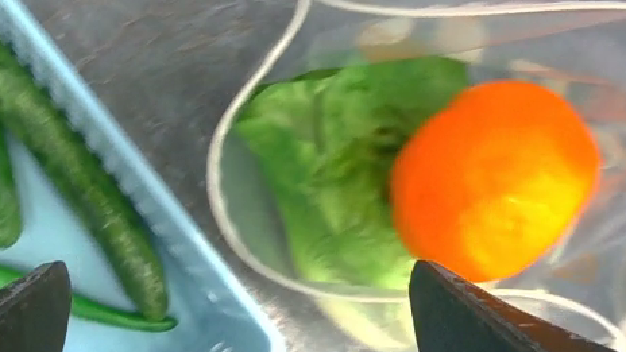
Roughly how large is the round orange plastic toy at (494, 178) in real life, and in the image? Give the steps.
True span ≈ 7.2 cm
Edges: (416, 257), (569, 104)
Span in the image = √((569 - 416)² + (257 - 104)²) = 216 px
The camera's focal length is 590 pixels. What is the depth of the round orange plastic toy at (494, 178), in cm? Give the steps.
Depth = focal length × true span / span in the image = 590 × 7.2 / 216 = 19.7 cm
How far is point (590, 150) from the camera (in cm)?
19.1
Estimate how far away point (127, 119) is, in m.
0.35
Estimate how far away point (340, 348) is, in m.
0.38
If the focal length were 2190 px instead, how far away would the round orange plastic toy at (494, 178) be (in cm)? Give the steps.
Depth = focal length × true span / span in the image = 2190 × 7.2 / 216 = 73.0 cm
